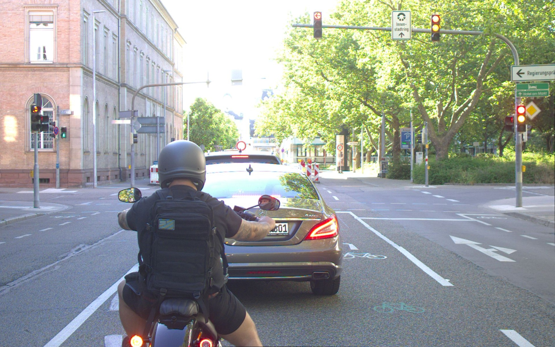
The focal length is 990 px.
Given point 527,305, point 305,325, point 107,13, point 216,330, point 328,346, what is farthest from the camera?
point 107,13

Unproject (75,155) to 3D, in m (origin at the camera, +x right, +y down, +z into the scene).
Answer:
(-9.79, -0.73, 48.39)

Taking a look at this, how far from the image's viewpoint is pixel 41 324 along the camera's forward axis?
363 inches

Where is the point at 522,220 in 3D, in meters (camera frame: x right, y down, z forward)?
(6.29, 1.28, 25.20)

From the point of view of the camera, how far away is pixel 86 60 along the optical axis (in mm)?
48237

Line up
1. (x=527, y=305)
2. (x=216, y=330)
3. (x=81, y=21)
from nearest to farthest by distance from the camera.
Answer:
(x=216, y=330) → (x=527, y=305) → (x=81, y=21)

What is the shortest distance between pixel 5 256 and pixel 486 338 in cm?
955

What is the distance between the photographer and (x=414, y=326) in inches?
355

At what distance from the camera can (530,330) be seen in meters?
8.94

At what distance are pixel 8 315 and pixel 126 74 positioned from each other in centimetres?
5117

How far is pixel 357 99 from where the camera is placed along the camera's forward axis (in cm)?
7218

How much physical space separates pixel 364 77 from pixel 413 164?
7325 mm

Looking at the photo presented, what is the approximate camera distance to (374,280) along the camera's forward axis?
40.4ft

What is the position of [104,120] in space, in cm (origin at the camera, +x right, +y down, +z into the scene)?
(-841, -242, 4878)

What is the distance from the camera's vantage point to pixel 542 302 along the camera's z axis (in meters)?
10.7

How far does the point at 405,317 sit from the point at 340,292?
1.10m

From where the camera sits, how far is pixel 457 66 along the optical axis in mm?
57132

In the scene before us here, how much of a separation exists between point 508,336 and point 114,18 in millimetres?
49519

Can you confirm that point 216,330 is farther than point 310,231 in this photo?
No

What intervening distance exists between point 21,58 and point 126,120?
6521mm

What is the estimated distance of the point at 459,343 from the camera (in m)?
8.17

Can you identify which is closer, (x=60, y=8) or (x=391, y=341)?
(x=391, y=341)

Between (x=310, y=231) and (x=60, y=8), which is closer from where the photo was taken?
(x=310, y=231)
